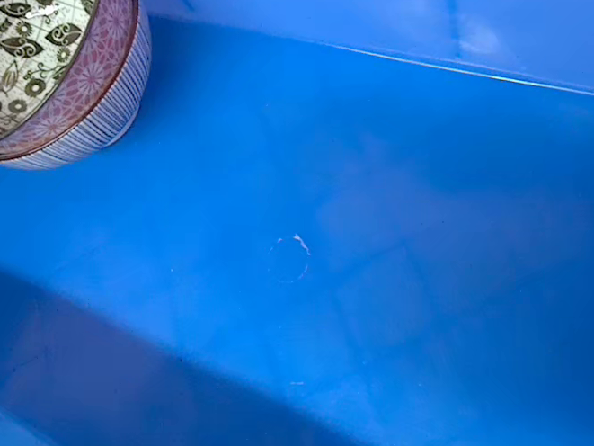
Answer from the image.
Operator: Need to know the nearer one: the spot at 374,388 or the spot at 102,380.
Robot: The spot at 374,388 is nearer.
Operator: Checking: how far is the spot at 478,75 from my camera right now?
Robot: Maybe 27 cm.
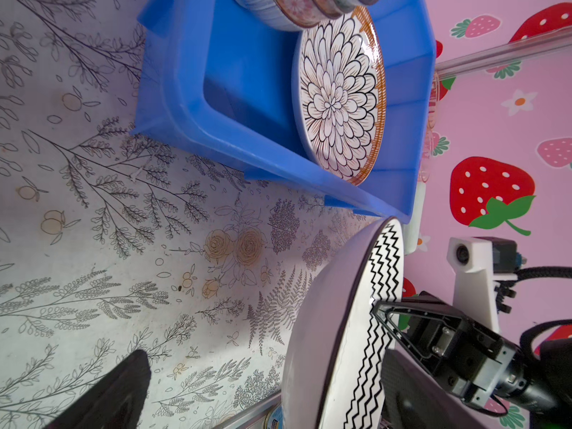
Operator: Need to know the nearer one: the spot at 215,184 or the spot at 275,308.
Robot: The spot at 215,184 is nearer.
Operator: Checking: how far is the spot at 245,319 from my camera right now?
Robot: Maybe 26 cm.
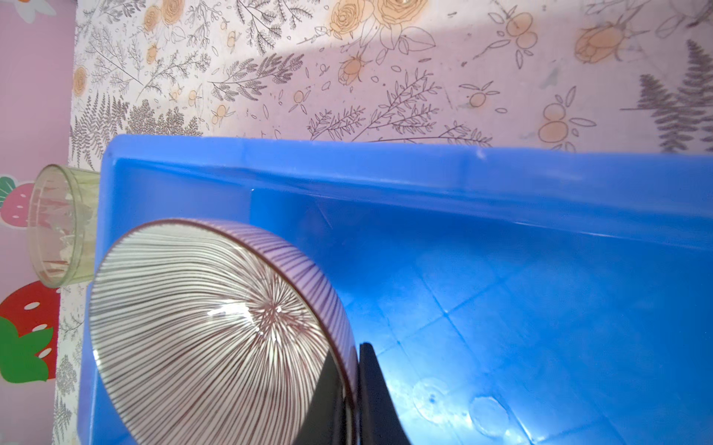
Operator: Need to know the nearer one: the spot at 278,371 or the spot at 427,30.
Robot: The spot at 278,371 is nearer.
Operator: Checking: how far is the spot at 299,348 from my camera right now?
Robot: Maybe 12 cm.
